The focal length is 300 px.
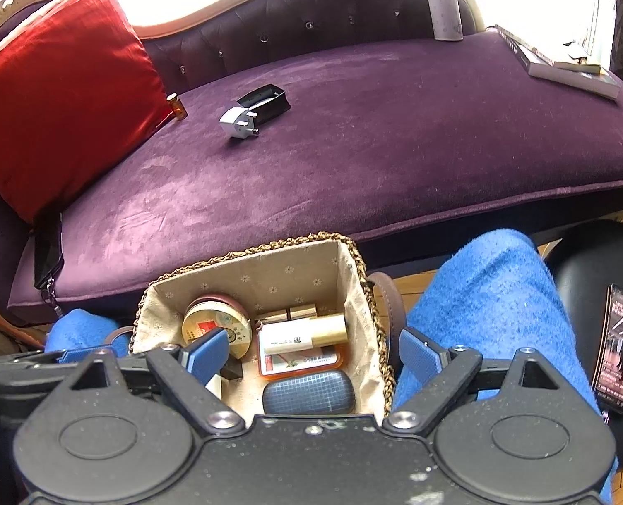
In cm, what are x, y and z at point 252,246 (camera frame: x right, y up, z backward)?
(-5.9, 0.6, -31.0)

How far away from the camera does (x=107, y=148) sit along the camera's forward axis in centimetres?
45.3

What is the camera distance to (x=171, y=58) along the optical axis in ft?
1.790

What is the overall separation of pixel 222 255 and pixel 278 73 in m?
0.389

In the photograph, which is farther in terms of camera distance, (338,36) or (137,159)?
(338,36)

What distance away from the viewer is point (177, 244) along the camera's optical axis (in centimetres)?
32.7

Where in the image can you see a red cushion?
(58, 94)

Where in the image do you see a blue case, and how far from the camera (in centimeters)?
(309,395), 25.6 centimeters

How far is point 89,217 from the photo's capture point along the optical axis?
16.03 inches

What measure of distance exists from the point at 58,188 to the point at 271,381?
1.665 feet

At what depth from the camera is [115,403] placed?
5.4 cm

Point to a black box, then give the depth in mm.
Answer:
(266,101), 401 mm

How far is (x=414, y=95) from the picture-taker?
377 mm

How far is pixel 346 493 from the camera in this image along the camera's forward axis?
0.038 meters

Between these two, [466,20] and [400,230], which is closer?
[400,230]

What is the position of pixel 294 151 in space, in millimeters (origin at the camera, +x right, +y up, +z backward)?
(-20, 120, -358)

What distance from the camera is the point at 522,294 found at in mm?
152

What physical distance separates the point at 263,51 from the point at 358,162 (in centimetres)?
44.2

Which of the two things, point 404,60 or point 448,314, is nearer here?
point 448,314

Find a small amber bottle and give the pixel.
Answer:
[177,106]

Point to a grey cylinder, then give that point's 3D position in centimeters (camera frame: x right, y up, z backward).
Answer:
(446, 12), at (26.7, 48.2, -43.8)

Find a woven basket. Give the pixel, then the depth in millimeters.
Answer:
(357, 264), 261 millimeters

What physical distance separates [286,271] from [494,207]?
221 millimetres
